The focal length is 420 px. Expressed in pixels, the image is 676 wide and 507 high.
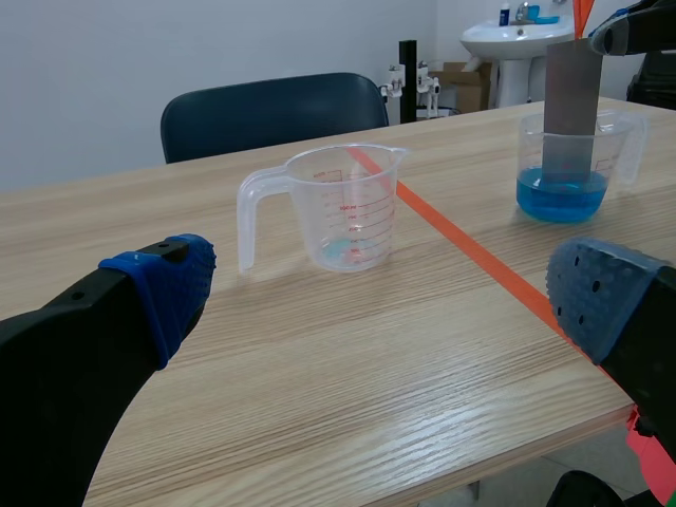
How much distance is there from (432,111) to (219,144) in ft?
5.839

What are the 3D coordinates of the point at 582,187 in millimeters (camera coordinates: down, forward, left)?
(-66, 371, -217)

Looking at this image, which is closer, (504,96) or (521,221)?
(521,221)

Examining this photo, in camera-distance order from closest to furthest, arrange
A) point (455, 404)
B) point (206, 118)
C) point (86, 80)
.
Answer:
point (455, 404), point (206, 118), point (86, 80)

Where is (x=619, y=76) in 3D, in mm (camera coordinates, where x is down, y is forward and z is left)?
(-1035, 2301, -1556)

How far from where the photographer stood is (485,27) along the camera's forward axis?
2.323m

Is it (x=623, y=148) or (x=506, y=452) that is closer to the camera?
(x=506, y=452)

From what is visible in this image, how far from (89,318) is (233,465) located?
0.537 feet

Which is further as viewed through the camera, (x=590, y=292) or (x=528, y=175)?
(x=528, y=175)

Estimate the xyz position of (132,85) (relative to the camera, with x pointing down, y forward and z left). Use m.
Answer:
(-0.713, 1.666, 0.846)

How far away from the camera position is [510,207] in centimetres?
42.8

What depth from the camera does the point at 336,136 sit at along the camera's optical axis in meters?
0.695

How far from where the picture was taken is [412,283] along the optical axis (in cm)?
32.7

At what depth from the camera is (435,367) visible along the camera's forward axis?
0.825ft

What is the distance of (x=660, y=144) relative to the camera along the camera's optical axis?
21.98 inches

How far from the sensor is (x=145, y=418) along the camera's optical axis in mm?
234

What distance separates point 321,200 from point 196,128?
1.848 ft

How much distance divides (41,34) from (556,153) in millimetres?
1813

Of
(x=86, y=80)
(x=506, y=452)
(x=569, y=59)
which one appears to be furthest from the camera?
(x=86, y=80)

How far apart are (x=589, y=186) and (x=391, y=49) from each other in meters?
2.079

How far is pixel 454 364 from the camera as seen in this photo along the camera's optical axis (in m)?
0.252

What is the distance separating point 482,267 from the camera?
0.338 meters

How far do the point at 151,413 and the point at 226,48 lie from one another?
1.880 meters
